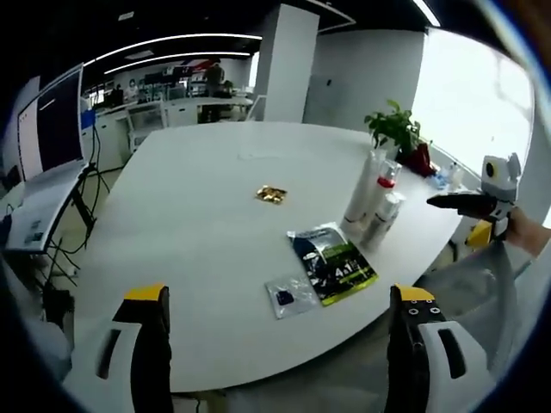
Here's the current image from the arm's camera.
distance from camera to the point at x=188, y=81 - 323.6 cm
the point at x=368, y=257 / the point at x=370, y=143 distance - 114.9 cm
more distant of the point at x=379, y=75 / the point at x=345, y=238 - the point at x=379, y=75
estimated depth of the point at x=370, y=143 - 118.2 cm
lens-to-point at x=368, y=257 distance - 32.4 cm
straight-line distance the point at x=303, y=63 to the point at x=188, y=81 - 283.5 cm
the point at x=303, y=63 depth from viewpoint - 228.3 cm
